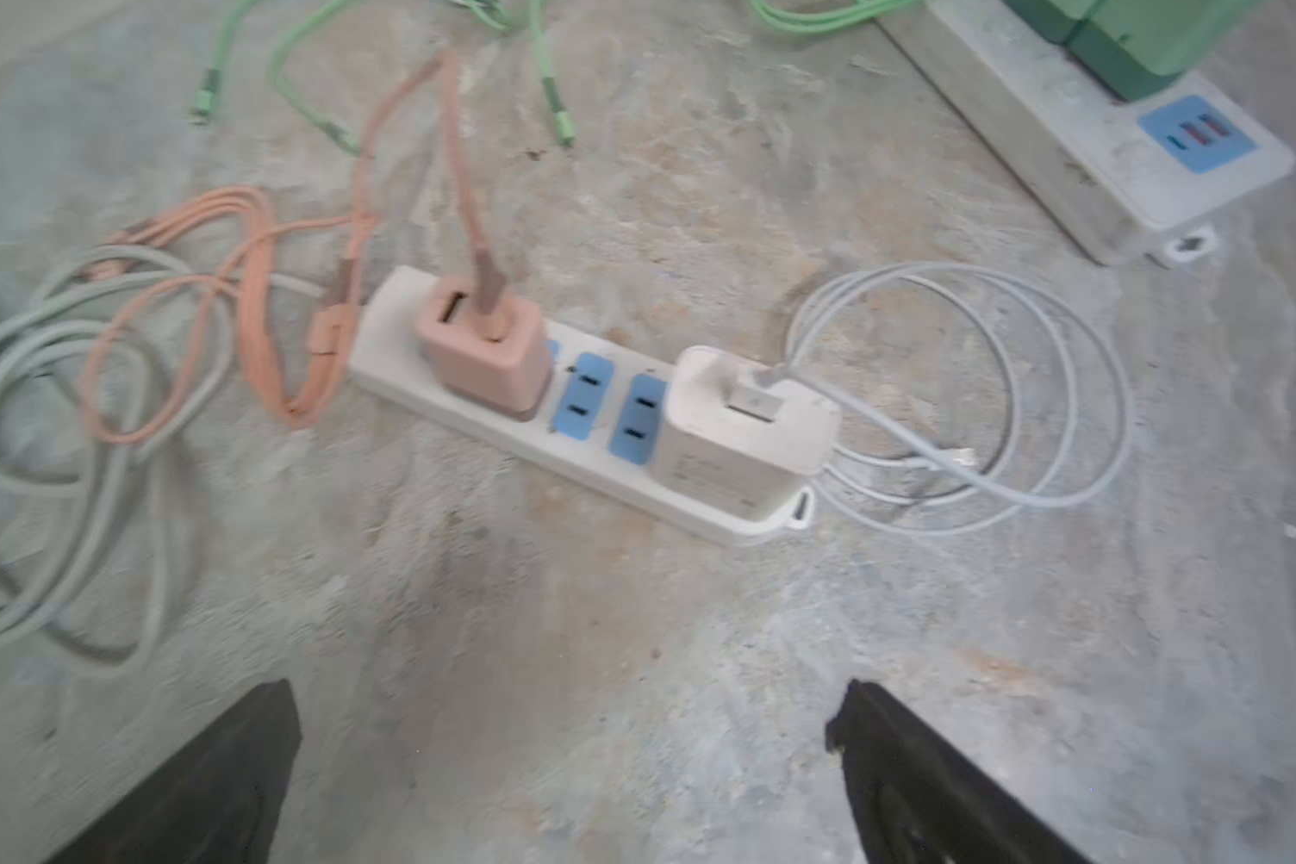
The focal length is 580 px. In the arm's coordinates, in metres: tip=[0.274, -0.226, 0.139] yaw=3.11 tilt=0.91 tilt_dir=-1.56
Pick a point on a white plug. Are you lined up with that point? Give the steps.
White plug: at (744, 430)
Where the gripper would land, going straight down: (592, 678)
Error right in the picture ≈ 0.045 m
Error up in the picture ≈ 0.059 m
Picture right, in the arm's axes = (cos(yaw), sin(yaw)) = (cos(3.11), sin(3.11)) = (-1.000, 0.032)
Picture up, in the arm's axes = (-sin(yaw), cos(yaw)) = (-0.032, -1.000)
Move = error right * picture right + error up * picture up = 0.045 * (-1.000, 0.032) + 0.059 * (-0.032, -1.000) = (-0.047, -0.058) m
Target = tip + move = (0.274, -0.226) + (-0.047, -0.058) = (0.227, -0.284) m
Length of the move = sqrt((-0.047)^2 + (-0.058)^2) = 0.075 m
Lined up (within 0.02 m)? 0.075 >= 0.02, so no
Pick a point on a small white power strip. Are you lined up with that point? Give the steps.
Small white power strip: at (395, 367)
Where the gripper would land, going straight down: (592, 678)
Error right in the picture ≈ -0.080 m
Error up in the picture ≈ 0.110 m
Picture right, in the arm's axes = (cos(yaw), sin(yaw)) = (cos(3.11), sin(3.11)) = (-1.000, 0.032)
Picture up, in the arm's axes = (-sin(yaw), cos(yaw)) = (-0.032, -1.000)
Move = error right * picture right + error up * picture up = -0.080 * (-1.000, 0.032) + 0.110 * (-0.032, -1.000) = (0.076, -0.113) m
Target = tip + move = (0.274, -0.226) + (0.076, -0.113) = (0.350, -0.339) m
Length of the move = sqrt(0.076^2 + (-0.113)^2) = 0.136 m
Lined up (within 0.02 m)? 0.136 >= 0.02, so no
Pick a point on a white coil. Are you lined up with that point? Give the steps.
White coil: at (957, 404)
Where the gripper would land, going straight down: (592, 678)
Error right in the picture ≈ 0.154 m
Error up in the picture ≈ 0.095 m
Picture right, in the arm's axes = (cos(yaw), sin(yaw)) = (cos(3.11), sin(3.11)) = (-1.000, 0.032)
Picture up, in the arm's axes = (-sin(yaw), cos(yaw)) = (-0.032, -1.000)
Move = error right * picture right + error up * picture up = 0.154 * (-1.000, 0.032) + 0.095 * (-0.032, -1.000) = (-0.157, -0.090) m
Target = tip + move = (0.274, -0.226) + (-0.157, -0.090) = (0.117, -0.316) m
Length of the move = sqrt((-0.157)^2 + (-0.090)^2) = 0.181 m
Lined up (within 0.02 m)? 0.181 >= 0.02, so no
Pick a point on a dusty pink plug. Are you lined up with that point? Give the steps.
Dusty pink plug: at (483, 358)
Where the gripper would land, going straight down: (592, 678)
Error right in the picture ≈ -0.032 m
Error up in the picture ≈ 0.088 m
Picture right, in the arm's axes = (cos(yaw), sin(yaw)) = (cos(3.11), sin(3.11)) = (-1.000, 0.032)
Picture up, in the arm's axes = (-sin(yaw), cos(yaw)) = (-0.032, -1.000)
Move = error right * picture right + error up * picture up = -0.032 * (-1.000, 0.032) + 0.088 * (-0.032, -1.000) = (0.029, -0.089) m
Target = tip + move = (0.274, -0.226) + (0.029, -0.089) = (0.303, -0.315) m
Length of the move = sqrt(0.029^2 + (-0.089)^2) = 0.094 m
Lined up (within 0.02 m)? 0.094 >= 0.02, so no
